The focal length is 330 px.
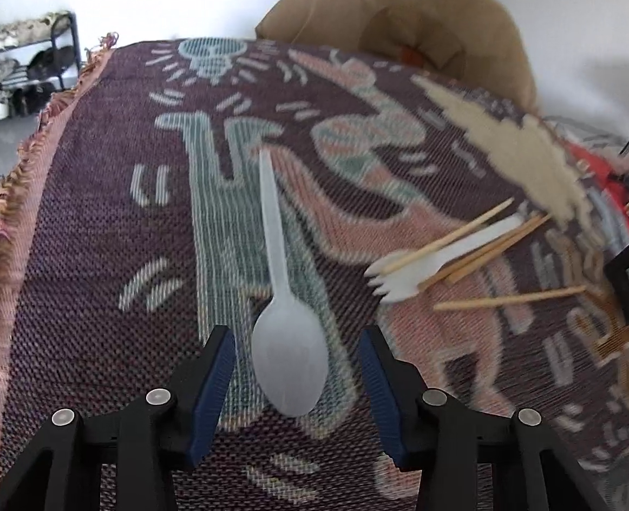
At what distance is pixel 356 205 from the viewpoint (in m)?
0.21

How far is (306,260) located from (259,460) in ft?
0.34

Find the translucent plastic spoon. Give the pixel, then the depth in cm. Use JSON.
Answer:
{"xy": [284, 304], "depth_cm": 15.6}

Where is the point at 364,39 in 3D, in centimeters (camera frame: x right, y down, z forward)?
(9.9, -39.8, 52.2)

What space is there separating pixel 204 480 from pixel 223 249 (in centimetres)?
11.3

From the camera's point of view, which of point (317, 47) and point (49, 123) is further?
point (317, 47)

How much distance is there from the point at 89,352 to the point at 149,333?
31 millimetres

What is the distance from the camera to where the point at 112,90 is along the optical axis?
22.5 centimetres

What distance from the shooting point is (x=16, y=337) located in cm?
11.0

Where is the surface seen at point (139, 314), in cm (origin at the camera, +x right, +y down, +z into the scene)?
(-8.1, 2.8, 13.9)

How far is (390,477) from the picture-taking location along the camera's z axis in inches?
4.89

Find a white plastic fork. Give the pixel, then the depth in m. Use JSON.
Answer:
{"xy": [444, 258], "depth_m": 0.194}

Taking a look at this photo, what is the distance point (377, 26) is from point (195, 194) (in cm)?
53.7

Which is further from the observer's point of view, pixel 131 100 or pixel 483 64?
pixel 483 64

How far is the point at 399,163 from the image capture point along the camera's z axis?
9.80 inches

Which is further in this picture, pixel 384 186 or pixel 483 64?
pixel 483 64

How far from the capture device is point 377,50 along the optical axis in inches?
21.02

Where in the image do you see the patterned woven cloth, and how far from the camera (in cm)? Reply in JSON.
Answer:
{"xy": [103, 207], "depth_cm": 16.3}

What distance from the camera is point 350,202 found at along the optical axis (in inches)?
8.29

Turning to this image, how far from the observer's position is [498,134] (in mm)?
344
